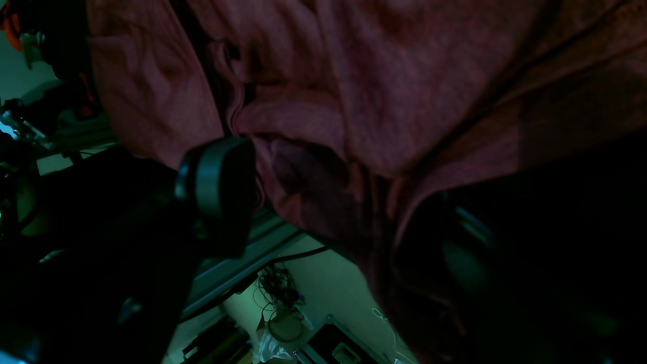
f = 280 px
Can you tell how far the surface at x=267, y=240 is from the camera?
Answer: The camera is 34.8 centimetres from the surface at x=267, y=240.
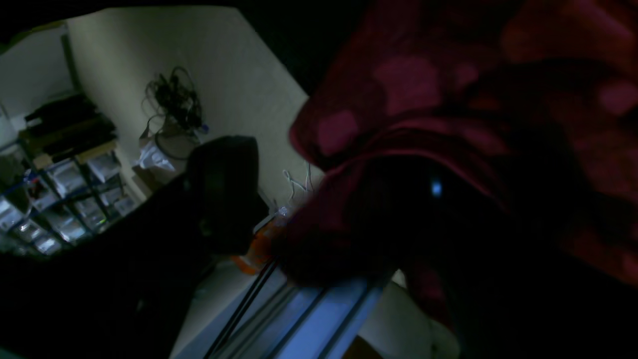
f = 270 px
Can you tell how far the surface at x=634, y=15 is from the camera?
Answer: The camera is 7.1 centimetres from the surface at x=634, y=15.
